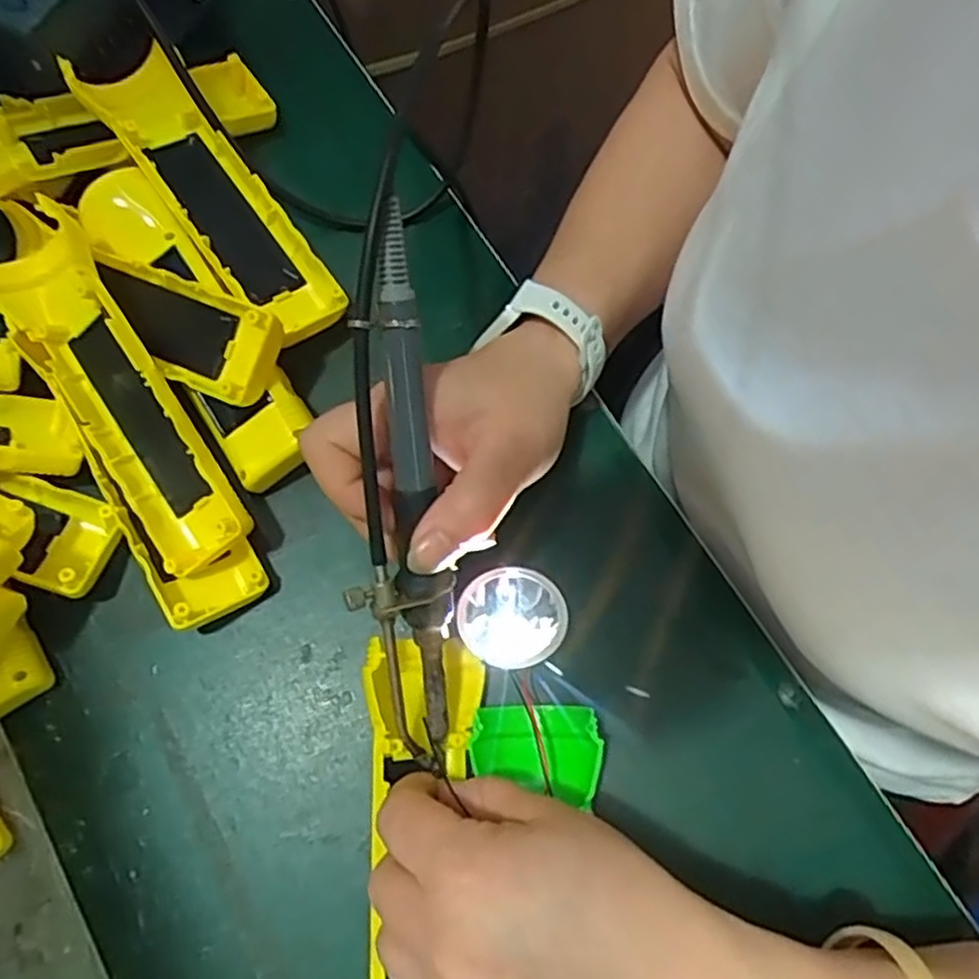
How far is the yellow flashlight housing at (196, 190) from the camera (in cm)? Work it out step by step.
Opposite edges: (63, 58), (285, 346)
Physical size ≈ 17.4 cm
Size in the image = sqrt((285 - 63)^2 + (346 - 58)^2) = 364 px
Focal length ≈ 720 px
Distance = focal length * physical size / size in the image = 720 * 17.4 / 364 = 34.4 cm
